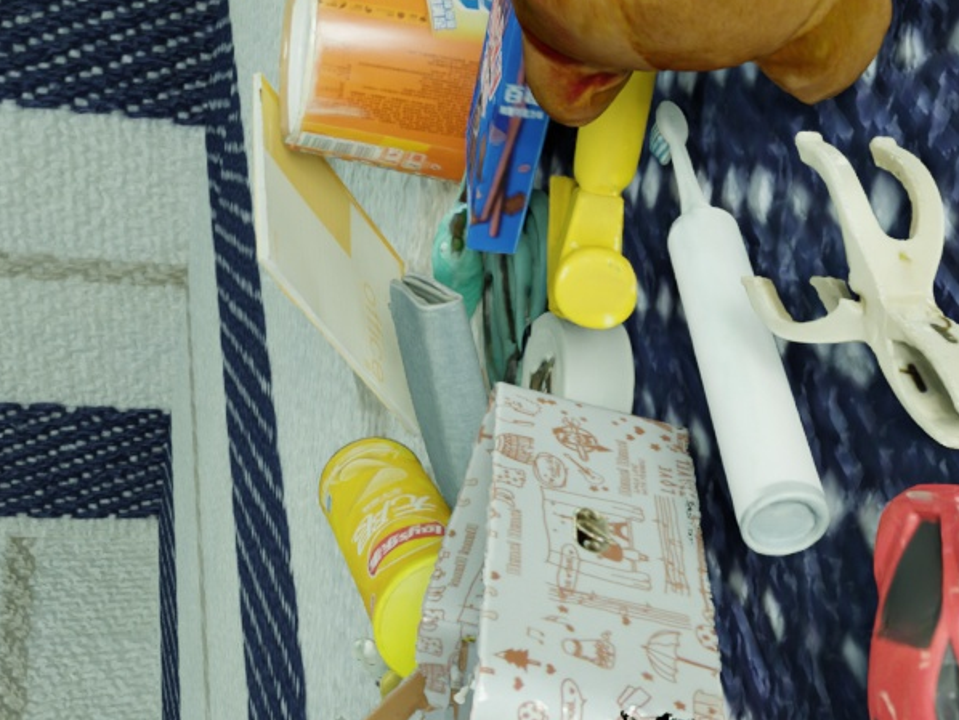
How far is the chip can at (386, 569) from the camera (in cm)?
83.1
